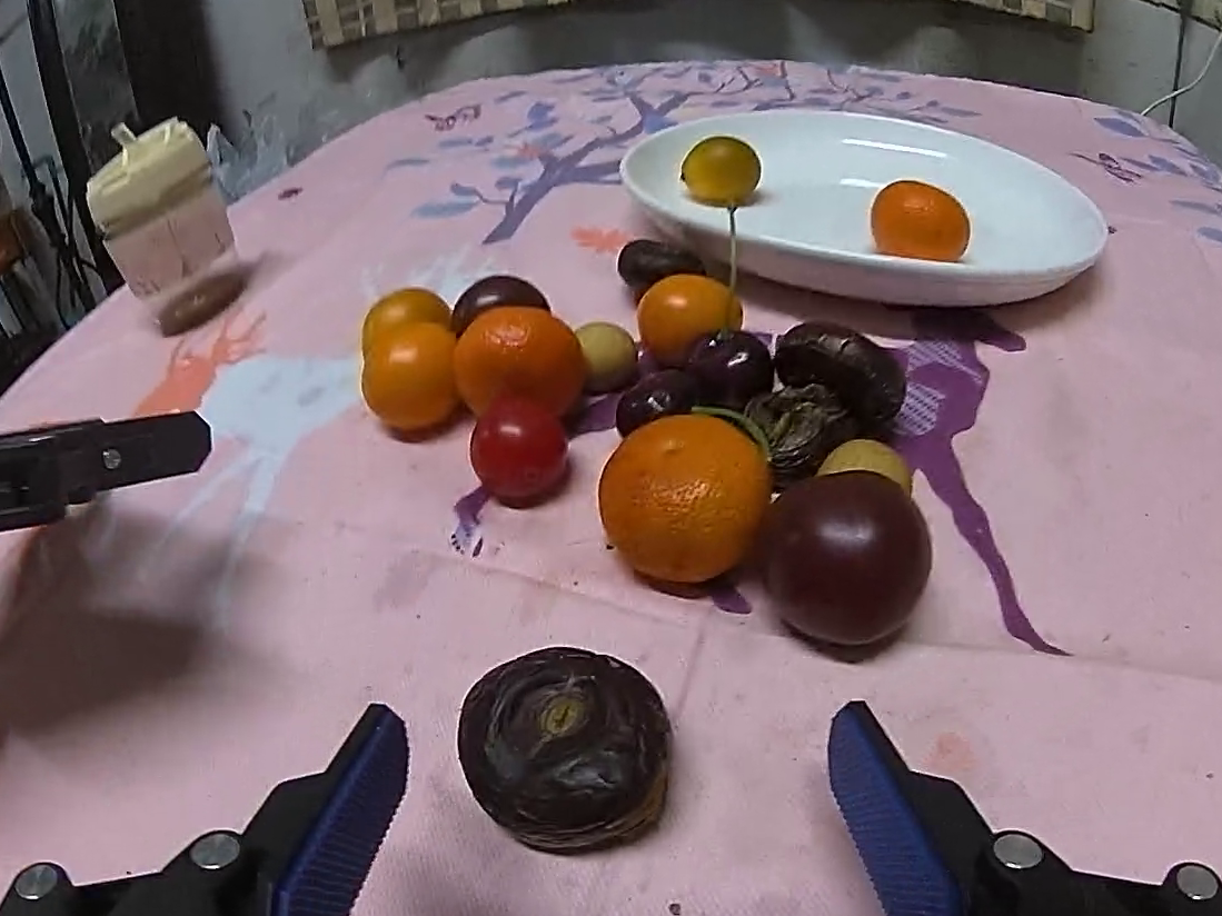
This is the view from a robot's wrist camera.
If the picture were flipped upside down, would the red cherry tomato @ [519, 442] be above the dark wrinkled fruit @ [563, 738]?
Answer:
no
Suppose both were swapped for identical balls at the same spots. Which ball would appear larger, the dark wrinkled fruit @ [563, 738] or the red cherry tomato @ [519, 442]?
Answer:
the dark wrinkled fruit
